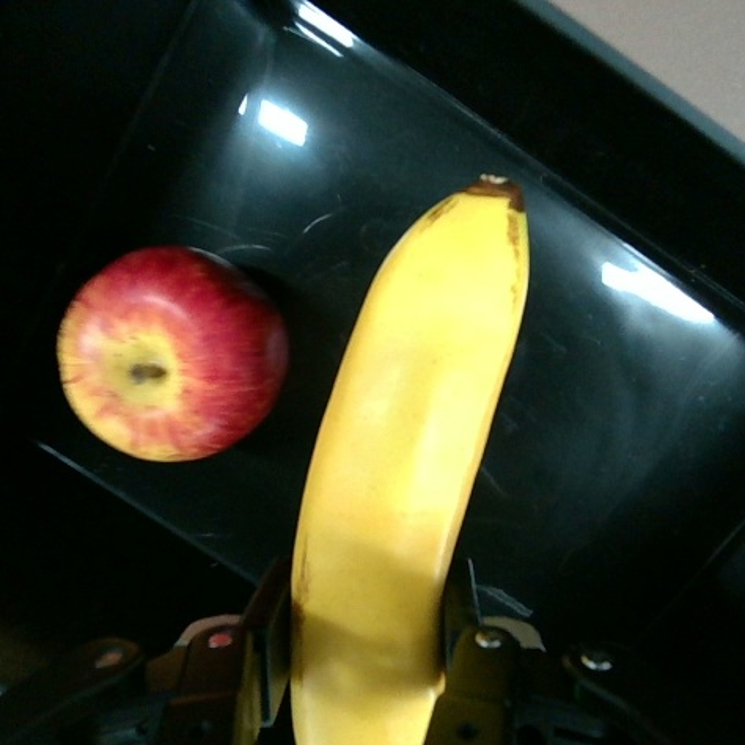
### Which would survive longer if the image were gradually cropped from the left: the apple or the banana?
The banana.

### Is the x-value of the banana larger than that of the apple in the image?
Yes.

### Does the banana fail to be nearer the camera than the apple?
No.

